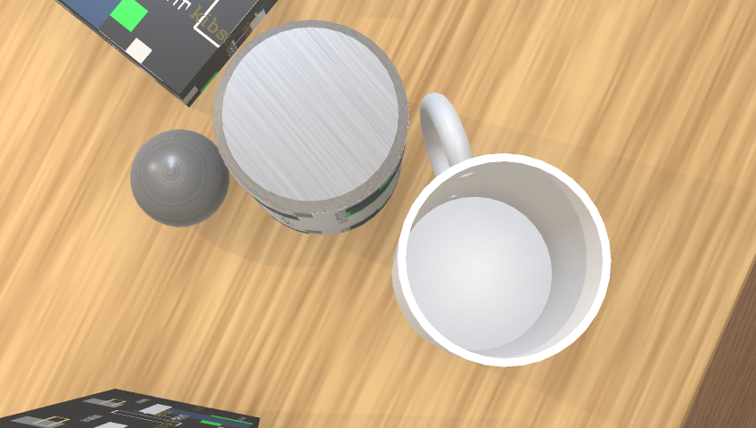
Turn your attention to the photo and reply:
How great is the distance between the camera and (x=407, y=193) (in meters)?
0.505

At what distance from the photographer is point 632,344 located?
1.635ft

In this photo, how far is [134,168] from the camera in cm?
47.1

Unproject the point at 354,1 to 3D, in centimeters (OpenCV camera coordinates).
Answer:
(-1.1, -10.3, 51.4)

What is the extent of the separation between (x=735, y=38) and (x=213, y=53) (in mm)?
249

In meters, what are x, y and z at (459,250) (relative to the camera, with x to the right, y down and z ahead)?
(0.038, 0.017, 0.498)

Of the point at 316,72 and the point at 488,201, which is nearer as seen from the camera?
the point at 316,72

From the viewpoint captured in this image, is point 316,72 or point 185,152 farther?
point 185,152

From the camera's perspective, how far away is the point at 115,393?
47.4 centimetres

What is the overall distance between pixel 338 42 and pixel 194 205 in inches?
4.40

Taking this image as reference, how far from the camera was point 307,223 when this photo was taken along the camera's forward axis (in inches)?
17.35

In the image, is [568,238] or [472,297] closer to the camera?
[568,238]

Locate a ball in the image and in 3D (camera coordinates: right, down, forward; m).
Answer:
[179,177], at (-0.086, -0.016, 0.461)

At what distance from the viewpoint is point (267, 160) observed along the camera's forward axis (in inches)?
15.56

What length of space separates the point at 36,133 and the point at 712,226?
1.066 feet

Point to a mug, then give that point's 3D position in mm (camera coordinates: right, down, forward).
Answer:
(497, 251), at (56, 18, 498)

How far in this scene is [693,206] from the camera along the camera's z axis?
0.505 m

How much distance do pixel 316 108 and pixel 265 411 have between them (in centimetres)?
16.6

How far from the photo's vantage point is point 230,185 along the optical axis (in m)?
0.505
